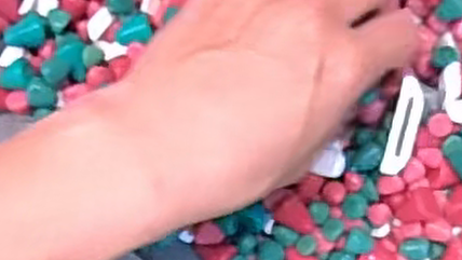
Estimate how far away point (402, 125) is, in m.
0.336
